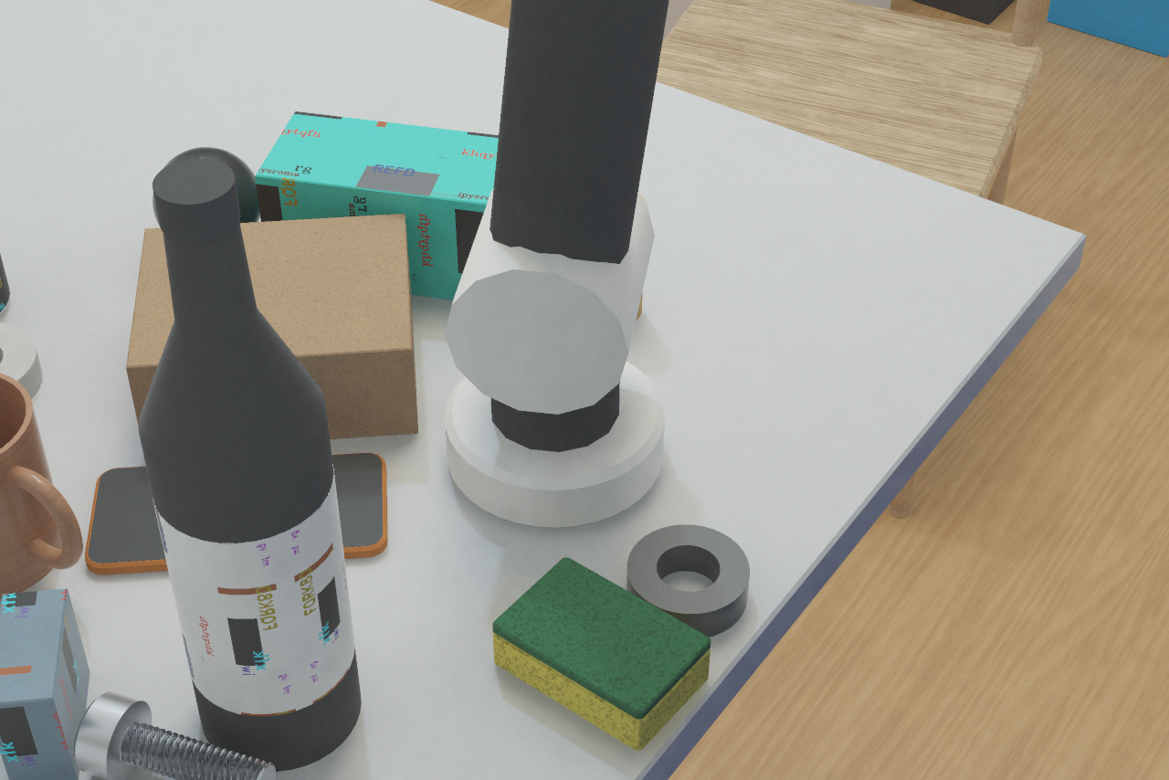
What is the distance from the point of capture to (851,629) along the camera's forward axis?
2.09 m

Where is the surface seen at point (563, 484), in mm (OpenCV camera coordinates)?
(-11, 49, 928)

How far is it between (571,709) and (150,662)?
0.683ft

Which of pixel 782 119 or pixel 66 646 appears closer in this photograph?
pixel 66 646

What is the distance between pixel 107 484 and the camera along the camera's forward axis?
962 mm

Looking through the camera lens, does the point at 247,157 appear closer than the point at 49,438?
No

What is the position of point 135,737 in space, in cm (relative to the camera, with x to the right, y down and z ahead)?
(-20.2, 15.6, 81.1)

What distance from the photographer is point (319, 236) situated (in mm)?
1042

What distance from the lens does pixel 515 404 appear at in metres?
0.91

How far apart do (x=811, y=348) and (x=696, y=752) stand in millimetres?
986

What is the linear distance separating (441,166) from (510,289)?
0.777 ft

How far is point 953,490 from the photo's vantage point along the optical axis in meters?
2.27

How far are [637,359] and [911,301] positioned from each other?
0.18 m

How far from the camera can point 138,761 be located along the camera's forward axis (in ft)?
2.66

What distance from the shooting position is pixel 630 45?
788mm

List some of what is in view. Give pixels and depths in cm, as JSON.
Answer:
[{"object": "bottle", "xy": [245, 496], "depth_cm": 71.6}, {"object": "mug", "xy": [29, 500], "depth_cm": 89.1}]

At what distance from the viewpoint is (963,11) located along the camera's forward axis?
3168 millimetres

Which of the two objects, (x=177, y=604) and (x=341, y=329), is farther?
(x=341, y=329)
